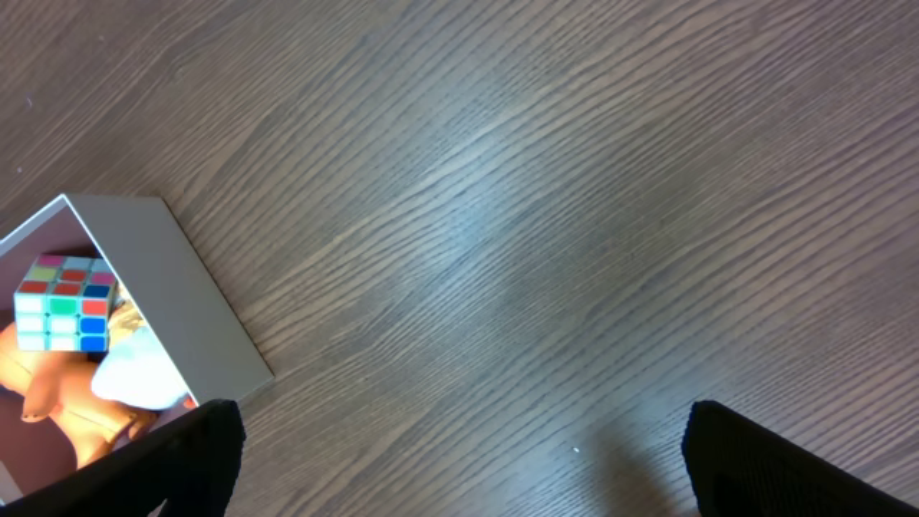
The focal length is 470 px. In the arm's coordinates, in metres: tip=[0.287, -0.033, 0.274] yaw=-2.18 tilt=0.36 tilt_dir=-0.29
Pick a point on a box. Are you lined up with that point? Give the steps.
Box: pixel (122, 230)
Spot straight below the gripper: (498, 268)
Gap right in the picture ≈ -0.281 m
Gap up in the picture ≈ 0.030 m
Picture right, in the arm's axes = (cos(yaw), sin(yaw)) = (cos(-2.18), sin(-2.18)) = (-0.572, -0.820)
Picture up, in the arm's axes = (-sin(yaw), cos(yaw)) = (0.820, -0.572)
Move = gap right × picture right + gap up × picture up = -0.281 × (-0.572, -0.820) + 0.030 × (0.820, -0.572) = (0.185, 0.213) m
New position = tip + move = (0.287, -0.033) + (0.185, 0.213) = (0.472, 0.180) m
Length of the move = √(0.185² + 0.213²) = 0.282 m
Lined up (within 0.02 m)? 0.282 ≥ 0.02, so no
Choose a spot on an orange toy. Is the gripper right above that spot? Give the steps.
Orange toy: pixel (49, 375)
Spot straight below the gripper: (498, 268)
Gap right in the picture ≈ -0.350 m
Gap up in the picture ≈ -0.086 m
Picture right, in the arm's axes = (cos(yaw), sin(yaw)) = (cos(-2.18), sin(-2.18)) = (-0.572, -0.820)
Picture up, in the arm's axes = (-sin(yaw), cos(yaw)) = (0.820, -0.572)
Move = gap right × picture right + gap up × picture up = -0.350 × (-0.572, -0.820) + (-0.086) × (0.820, -0.572) = (0.130, 0.336) m
New position = tip + move = (0.287, -0.033) + (0.130, 0.336) = (0.417, 0.303) m
Length of the move = √(0.130² + 0.336²) = 0.360 m
Lined up (within 0.02 m)? 0.360 ≥ 0.02, so no
